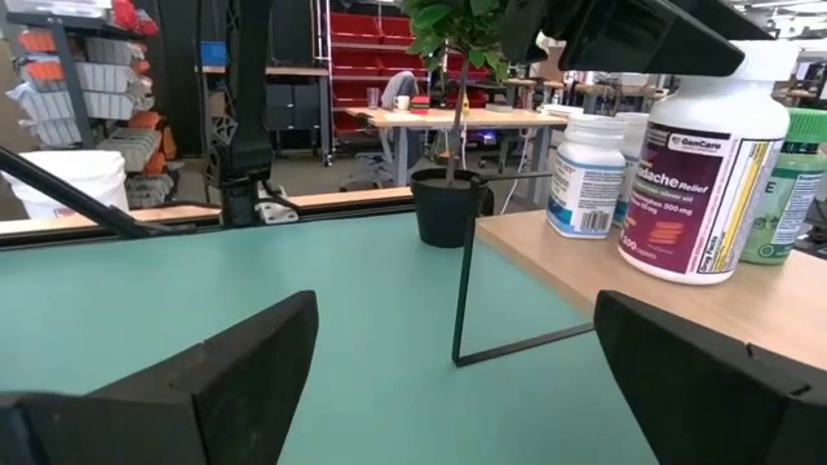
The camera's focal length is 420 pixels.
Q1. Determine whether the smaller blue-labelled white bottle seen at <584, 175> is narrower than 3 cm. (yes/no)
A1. no

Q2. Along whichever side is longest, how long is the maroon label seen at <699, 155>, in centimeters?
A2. 7.8 cm

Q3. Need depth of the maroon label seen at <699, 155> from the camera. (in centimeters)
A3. 22.3 cm

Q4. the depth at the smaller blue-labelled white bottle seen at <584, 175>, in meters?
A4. 0.279 m

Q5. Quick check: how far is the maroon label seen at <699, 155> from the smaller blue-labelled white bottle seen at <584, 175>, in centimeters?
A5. 6.9 cm

